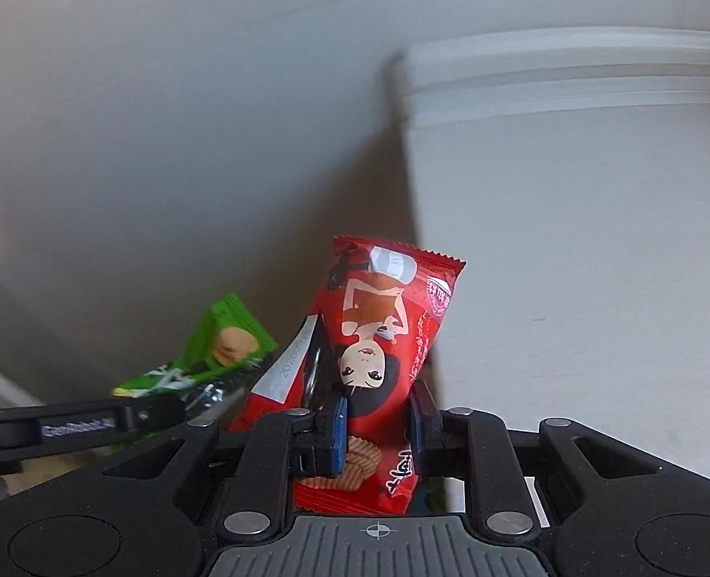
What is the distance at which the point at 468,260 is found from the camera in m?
0.26

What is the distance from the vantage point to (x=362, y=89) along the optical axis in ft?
1.11

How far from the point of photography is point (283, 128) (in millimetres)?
369

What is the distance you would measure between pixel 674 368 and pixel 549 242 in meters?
0.11

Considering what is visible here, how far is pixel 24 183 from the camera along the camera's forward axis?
406 millimetres

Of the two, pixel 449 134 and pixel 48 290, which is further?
pixel 48 290

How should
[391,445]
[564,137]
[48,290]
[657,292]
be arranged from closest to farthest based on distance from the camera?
[391,445]
[657,292]
[564,137]
[48,290]

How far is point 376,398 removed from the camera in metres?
0.11

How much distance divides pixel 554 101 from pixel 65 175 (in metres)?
0.49

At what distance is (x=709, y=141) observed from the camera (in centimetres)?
27.8

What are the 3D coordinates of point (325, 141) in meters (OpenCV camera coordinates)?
(-0.027, -0.128, 0.380)

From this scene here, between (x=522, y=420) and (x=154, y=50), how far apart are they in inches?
14.63

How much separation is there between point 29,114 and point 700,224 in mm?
585

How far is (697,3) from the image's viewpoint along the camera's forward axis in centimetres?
23.7

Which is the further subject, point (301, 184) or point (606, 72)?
point (301, 184)

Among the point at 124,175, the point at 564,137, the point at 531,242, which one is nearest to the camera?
the point at 531,242

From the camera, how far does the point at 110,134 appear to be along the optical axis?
368 mm

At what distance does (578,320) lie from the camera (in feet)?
0.72

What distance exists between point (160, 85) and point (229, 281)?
0.848 feet

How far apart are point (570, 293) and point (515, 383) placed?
2.55 inches

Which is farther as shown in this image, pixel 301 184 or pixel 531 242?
pixel 301 184

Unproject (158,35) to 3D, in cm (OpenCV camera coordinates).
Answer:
(-16.2, -20.1, 29.5)

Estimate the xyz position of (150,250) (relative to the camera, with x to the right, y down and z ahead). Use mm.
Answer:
(-242, -44, 492)
